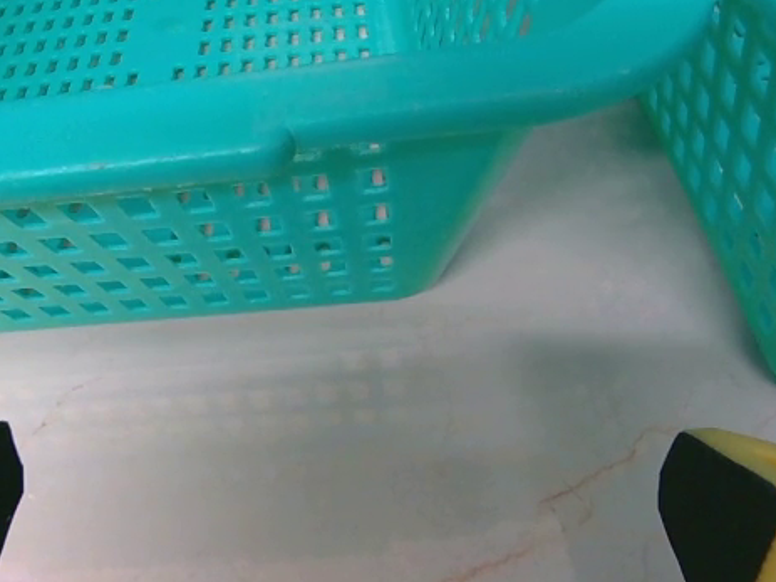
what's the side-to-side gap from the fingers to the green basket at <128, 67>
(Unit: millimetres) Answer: Best guess: 82 millimetres to the left.
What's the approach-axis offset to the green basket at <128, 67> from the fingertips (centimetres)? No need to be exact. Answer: Around 19 centimetres forward.
